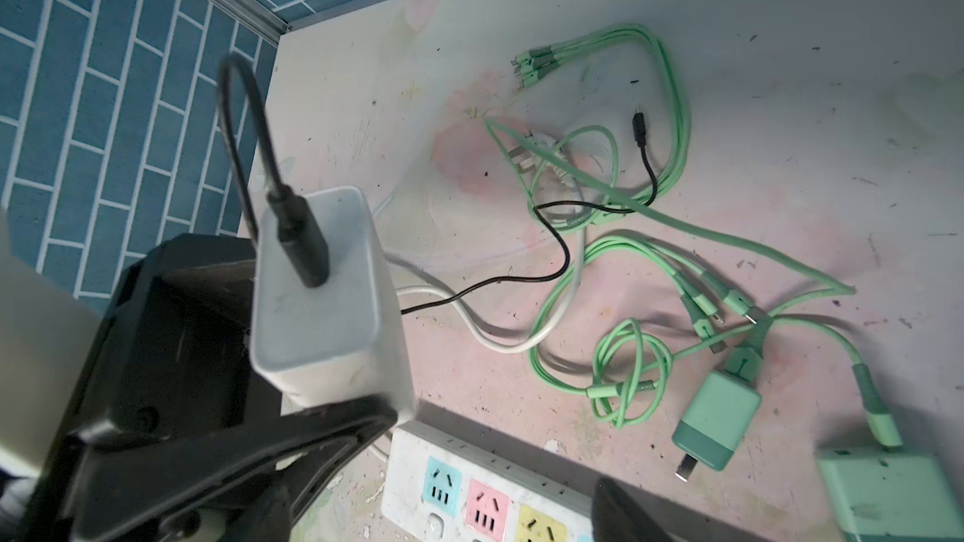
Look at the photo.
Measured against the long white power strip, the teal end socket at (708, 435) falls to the right in the image.
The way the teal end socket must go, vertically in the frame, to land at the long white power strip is down.
